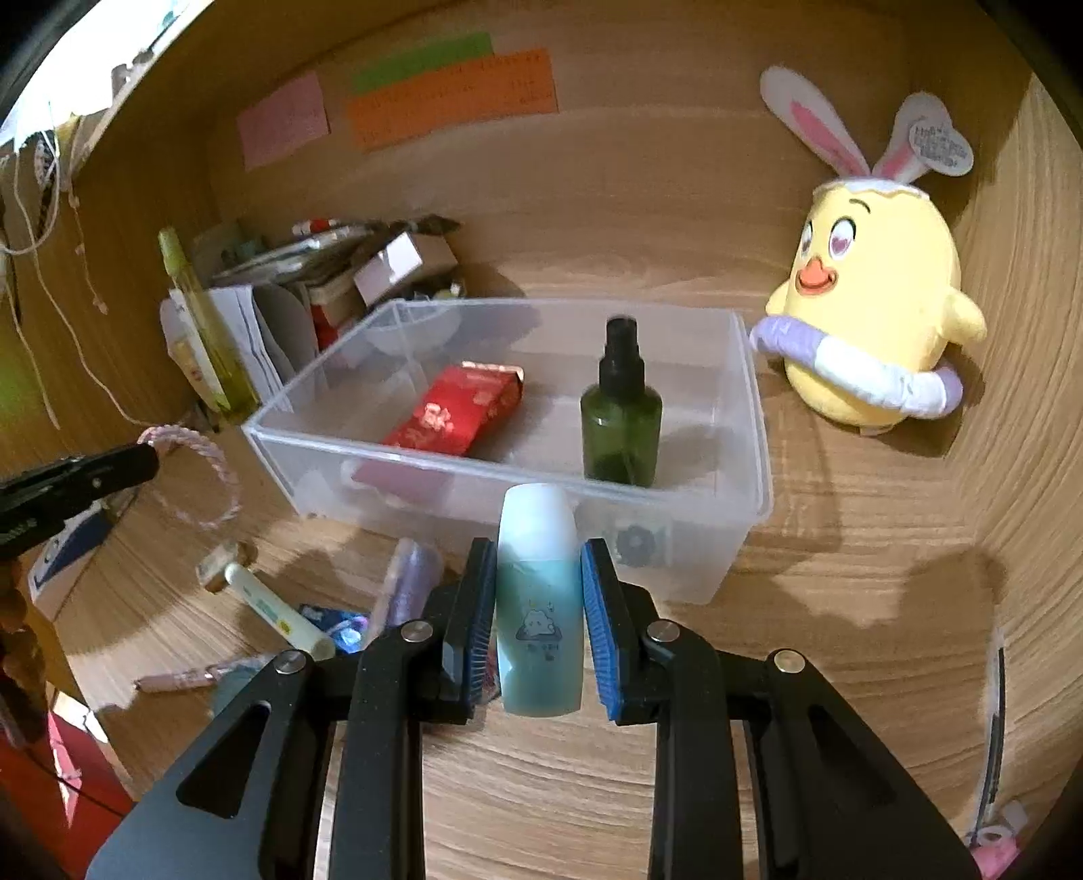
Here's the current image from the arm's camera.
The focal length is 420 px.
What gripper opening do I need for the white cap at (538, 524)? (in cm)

2.1 cm

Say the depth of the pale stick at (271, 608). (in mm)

170 mm

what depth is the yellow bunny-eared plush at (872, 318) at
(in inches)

6.7 in

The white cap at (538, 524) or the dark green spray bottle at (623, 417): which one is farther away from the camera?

the dark green spray bottle

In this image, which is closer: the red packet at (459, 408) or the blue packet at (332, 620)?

the blue packet

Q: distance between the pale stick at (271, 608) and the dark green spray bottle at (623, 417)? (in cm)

20.1 cm

